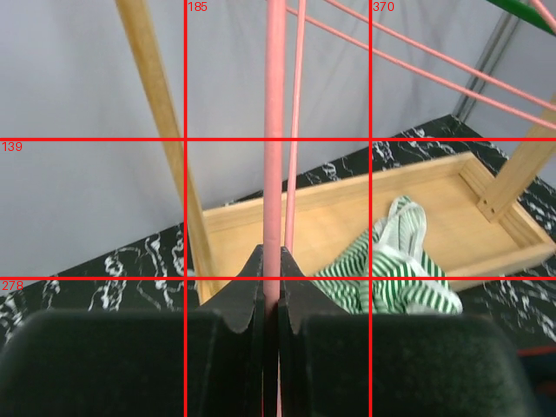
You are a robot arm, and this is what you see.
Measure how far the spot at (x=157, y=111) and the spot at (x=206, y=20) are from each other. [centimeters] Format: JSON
{"result_cm": 19.4}
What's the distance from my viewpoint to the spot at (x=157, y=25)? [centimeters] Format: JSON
{"result_cm": 36.9}
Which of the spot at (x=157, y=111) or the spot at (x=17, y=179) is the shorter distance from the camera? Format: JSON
{"result": "spot at (x=157, y=111)"}
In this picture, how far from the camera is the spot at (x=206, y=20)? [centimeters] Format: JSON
{"result_cm": 39.3}
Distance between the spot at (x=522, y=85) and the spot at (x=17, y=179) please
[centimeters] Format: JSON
{"result_cm": 90.4}
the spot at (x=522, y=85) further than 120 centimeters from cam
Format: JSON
{"result": false}
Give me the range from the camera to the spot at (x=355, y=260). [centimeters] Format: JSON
{"result_cm": 55.3}
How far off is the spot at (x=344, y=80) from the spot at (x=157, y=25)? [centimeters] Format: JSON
{"result_cm": 32.3}
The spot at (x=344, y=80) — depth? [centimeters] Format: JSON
{"result_cm": 57.8}
